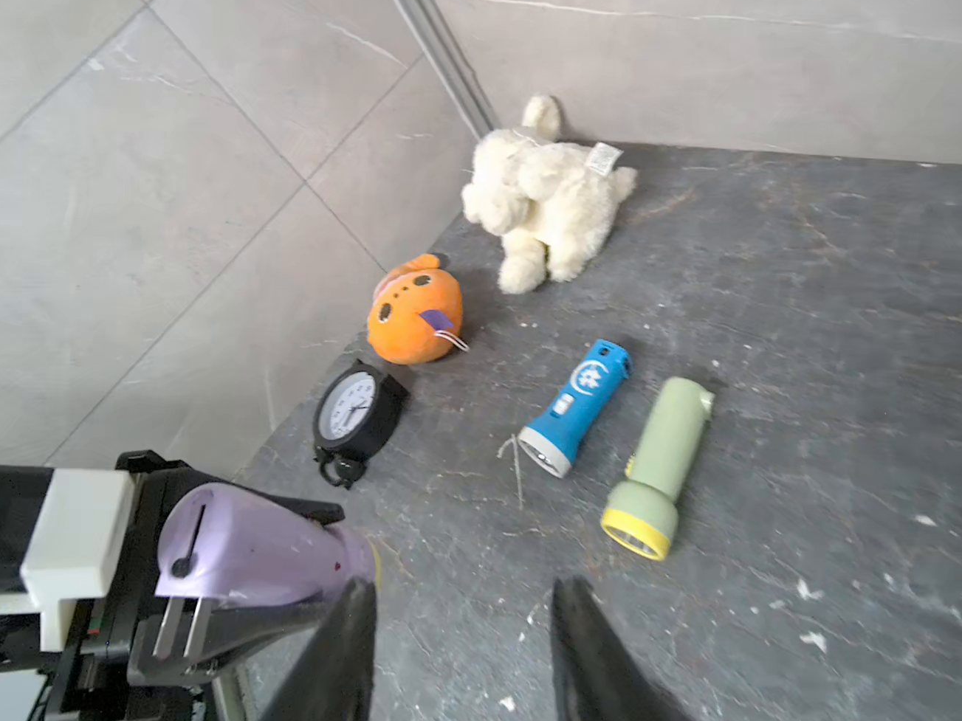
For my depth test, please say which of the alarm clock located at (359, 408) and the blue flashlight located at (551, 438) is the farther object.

the alarm clock

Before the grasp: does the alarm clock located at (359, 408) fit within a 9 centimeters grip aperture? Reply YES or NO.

NO

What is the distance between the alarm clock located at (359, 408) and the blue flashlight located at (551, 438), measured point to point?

roughly 26 centimeters

